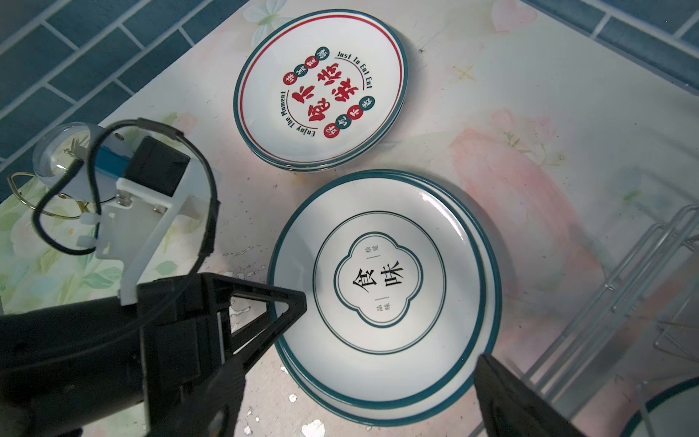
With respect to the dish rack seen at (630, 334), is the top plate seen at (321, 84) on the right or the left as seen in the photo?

left

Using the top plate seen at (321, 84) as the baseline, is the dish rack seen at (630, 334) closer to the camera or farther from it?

closer

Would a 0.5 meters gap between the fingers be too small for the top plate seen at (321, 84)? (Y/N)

N

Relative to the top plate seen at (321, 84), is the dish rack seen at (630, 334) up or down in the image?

down

